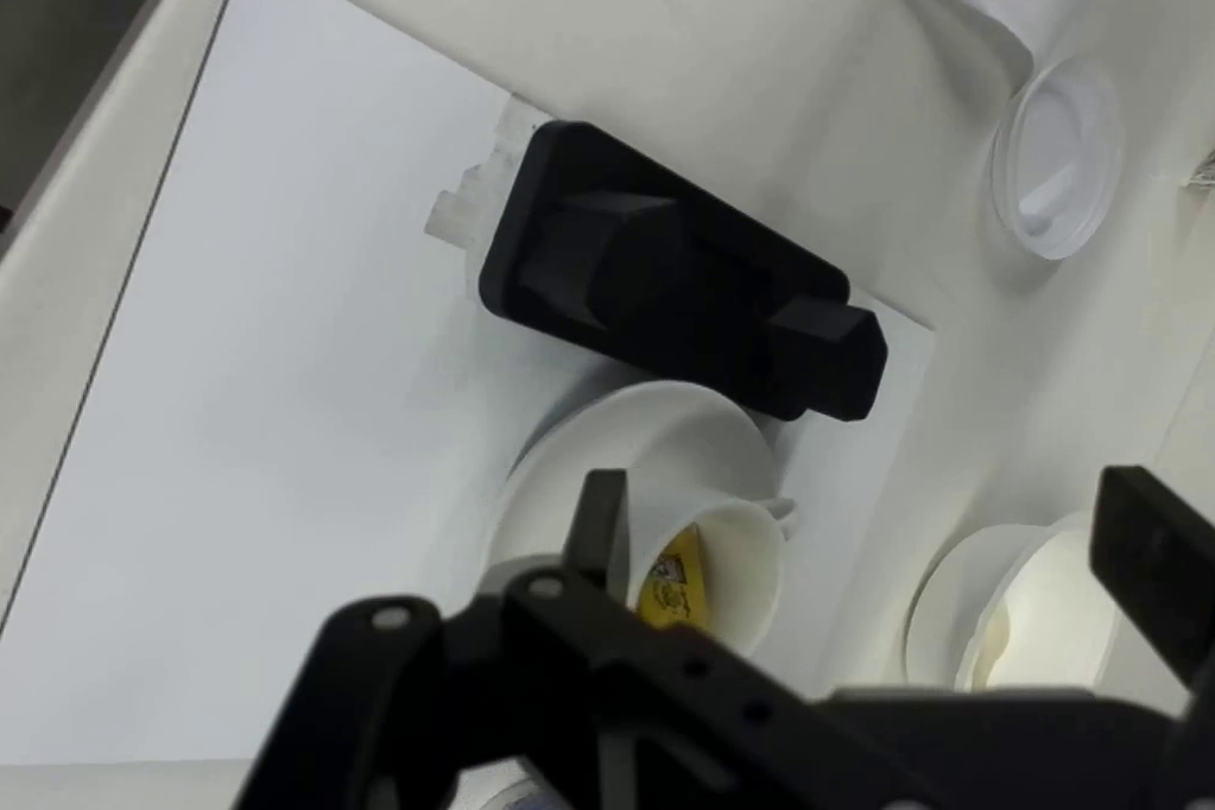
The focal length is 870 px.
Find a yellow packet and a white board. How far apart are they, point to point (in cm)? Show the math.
Yellow packet: pixel (674, 578), depth ~ 27.9 cm
White board: pixel (270, 407), depth ~ 22.7 cm
Difference across the image ~ 11.8 cm
Depth difference = 27.9 - 22.7 = 5.2 cm
Distance = sqrt(difference across the image**2 + depth difference**2) = sqrt(11.8**2 + 5.2**2) = 12.9 cm
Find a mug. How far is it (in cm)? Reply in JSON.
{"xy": [748, 571], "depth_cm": 28.3}
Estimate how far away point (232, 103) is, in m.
0.204
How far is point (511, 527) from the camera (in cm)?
27.0
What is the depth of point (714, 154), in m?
0.300
